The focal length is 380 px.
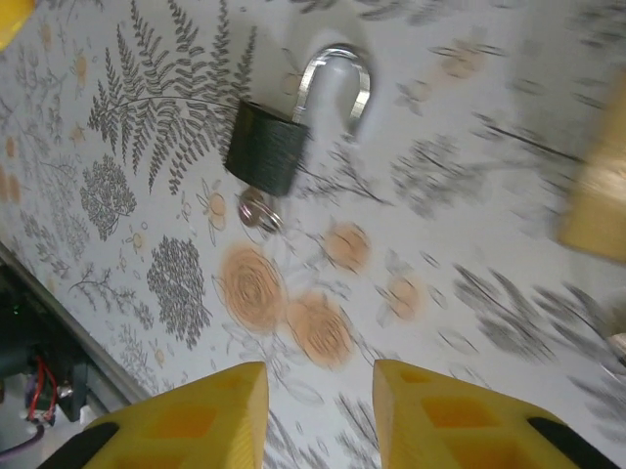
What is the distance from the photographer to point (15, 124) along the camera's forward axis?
33.2 centimetres

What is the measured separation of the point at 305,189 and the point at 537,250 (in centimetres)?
8.1

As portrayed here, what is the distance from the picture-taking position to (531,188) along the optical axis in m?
0.10

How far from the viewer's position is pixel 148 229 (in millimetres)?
221

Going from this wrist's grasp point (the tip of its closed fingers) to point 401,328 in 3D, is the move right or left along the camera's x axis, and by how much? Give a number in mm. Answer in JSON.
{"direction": "right", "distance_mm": 28}

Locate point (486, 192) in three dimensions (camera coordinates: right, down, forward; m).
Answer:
(0.049, -0.012, 0.109)

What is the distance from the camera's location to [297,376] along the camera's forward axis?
0.16 m

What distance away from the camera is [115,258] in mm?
251

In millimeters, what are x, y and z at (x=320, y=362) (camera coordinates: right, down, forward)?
(2, 52, 156)

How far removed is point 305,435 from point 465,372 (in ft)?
0.27

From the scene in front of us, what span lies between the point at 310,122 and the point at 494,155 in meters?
0.07

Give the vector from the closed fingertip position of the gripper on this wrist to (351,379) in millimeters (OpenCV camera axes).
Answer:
(13, 21, 54)

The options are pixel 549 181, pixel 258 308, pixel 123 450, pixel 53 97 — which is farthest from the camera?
pixel 53 97

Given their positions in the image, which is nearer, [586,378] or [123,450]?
[123,450]

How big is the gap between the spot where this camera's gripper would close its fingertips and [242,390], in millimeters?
25

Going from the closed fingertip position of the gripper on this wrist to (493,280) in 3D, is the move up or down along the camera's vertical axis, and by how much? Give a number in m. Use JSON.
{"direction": "up", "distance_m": 0.022}

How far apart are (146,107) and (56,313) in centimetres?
23.7

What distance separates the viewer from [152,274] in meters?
0.23

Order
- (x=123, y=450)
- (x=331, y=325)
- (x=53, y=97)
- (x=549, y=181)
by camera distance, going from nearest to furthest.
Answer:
(x=123, y=450), (x=549, y=181), (x=331, y=325), (x=53, y=97)

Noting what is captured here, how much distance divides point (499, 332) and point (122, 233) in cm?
22.1

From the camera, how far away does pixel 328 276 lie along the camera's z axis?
0.15 meters

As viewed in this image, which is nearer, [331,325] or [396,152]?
[396,152]

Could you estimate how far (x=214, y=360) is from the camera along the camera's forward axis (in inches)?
7.83

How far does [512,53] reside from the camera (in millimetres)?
100

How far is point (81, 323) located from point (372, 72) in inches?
11.75

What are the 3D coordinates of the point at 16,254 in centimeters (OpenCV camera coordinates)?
(-30.1, 2.0, 37.9)
